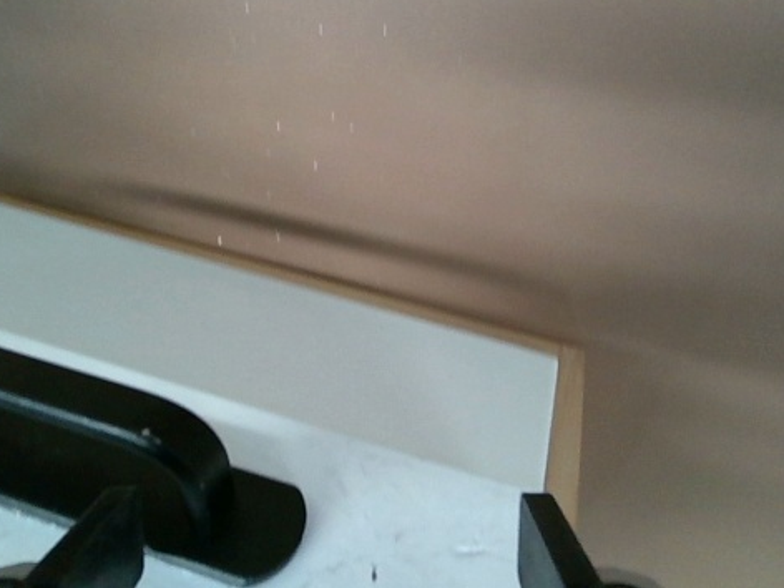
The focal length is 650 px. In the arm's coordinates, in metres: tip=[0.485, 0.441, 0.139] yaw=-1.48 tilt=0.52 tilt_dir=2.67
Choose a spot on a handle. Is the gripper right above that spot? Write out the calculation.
Handle: pixel (45, 437)
Spot straight below the gripper: (444, 247)
Error right in the image ≈ -0.083 m
Error up in the image ≈ 0.007 m, ignoring height (the point only appears below the landing spot because of the viewpoint)
Image right, in the arm's axes = (cos(yaw), sin(yaw)) = (cos(-1.48), sin(-1.48)) = (0.091, -0.996)
Image up, in the arm's axes = (-sin(yaw), cos(yaw)) = (0.996, 0.091)
Move = error right * image right + error up * image up = -0.083 * (0.091, -0.996) + 0.007 * (0.996, 0.091) = (-0.001, 0.083) m
New position = tip + move = (0.485, 0.441) + (-0.001, 0.083) = (0.484, 0.524) m
Length of the move = sqrt((-0.001)^2 + 0.083^2) = 0.083 m
Lined up (within 0.02 m)? 0.083 >= 0.02, so no
